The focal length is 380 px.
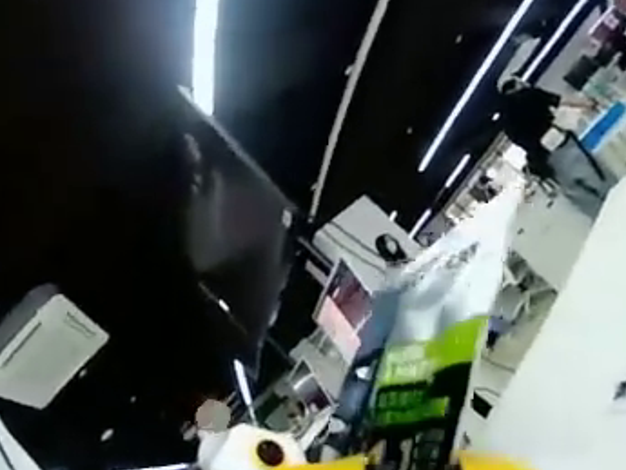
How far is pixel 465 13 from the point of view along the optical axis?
328.0cm

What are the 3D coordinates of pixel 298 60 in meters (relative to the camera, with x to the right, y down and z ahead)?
(-0.174, -1.313, 2.683)

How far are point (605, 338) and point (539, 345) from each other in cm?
20.2

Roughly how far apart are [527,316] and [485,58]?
3.375 m

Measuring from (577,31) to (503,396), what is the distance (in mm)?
5454

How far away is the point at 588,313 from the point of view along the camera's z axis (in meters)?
0.477

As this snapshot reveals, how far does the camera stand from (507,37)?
3978 millimetres

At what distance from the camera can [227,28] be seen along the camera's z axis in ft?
6.766

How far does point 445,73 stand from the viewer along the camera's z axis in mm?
4078

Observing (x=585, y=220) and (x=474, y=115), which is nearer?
(x=585, y=220)

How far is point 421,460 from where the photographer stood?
0.096 meters

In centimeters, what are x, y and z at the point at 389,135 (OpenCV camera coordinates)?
(88.4, -123.9, 451.4)

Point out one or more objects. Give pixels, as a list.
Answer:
- green-and-white packet (425, 381)

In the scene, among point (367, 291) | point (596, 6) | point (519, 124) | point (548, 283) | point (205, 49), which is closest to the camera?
point (367, 291)

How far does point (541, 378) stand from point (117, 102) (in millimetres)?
2244

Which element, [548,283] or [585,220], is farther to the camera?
[548,283]

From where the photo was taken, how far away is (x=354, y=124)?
153.01 inches

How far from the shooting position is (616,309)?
40.0 centimetres
